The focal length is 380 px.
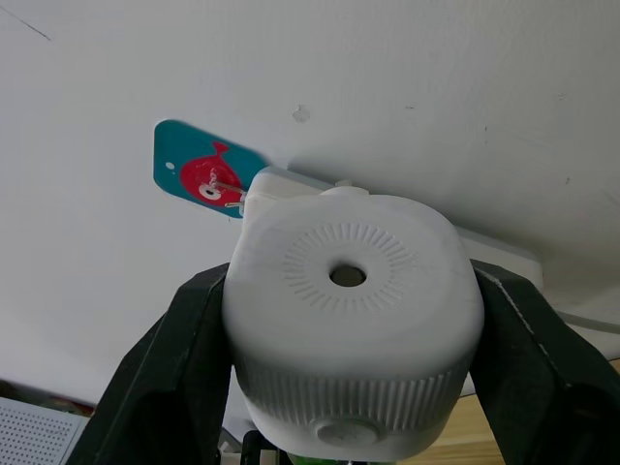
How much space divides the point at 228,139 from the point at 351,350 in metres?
0.178

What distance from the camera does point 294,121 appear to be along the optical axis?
206 millimetres

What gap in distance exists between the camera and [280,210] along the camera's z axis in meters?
0.097

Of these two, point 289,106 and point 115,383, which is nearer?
point 115,383

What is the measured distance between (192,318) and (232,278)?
0.048 ft

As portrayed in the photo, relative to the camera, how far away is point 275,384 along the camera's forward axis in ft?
0.237

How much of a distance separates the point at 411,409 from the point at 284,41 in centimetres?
16.0

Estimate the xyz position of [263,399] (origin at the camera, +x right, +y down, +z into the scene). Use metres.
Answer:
(-0.010, 0.034, 0.076)

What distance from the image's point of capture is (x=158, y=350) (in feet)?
0.206

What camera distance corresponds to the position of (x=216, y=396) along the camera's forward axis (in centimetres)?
7.3

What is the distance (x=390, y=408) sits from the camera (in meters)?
0.072

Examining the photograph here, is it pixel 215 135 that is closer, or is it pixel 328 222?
pixel 328 222

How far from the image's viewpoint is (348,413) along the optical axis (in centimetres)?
7.3

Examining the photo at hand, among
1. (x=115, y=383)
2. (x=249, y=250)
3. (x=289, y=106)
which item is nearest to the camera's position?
(x=115, y=383)

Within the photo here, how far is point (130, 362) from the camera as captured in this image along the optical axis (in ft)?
0.204

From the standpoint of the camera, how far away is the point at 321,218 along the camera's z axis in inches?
3.74

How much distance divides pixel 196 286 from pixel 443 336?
5.0cm

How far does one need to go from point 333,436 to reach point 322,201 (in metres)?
0.055

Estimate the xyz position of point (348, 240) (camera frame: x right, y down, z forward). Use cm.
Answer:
(0.9, 0.2, 9.0)

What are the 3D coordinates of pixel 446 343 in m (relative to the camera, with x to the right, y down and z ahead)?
(0.025, 0.021, 0.070)

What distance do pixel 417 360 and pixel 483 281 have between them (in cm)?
2.5

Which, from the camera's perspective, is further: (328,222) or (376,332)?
(328,222)

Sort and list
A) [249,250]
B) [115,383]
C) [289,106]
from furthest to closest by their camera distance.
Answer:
[289,106] > [249,250] > [115,383]
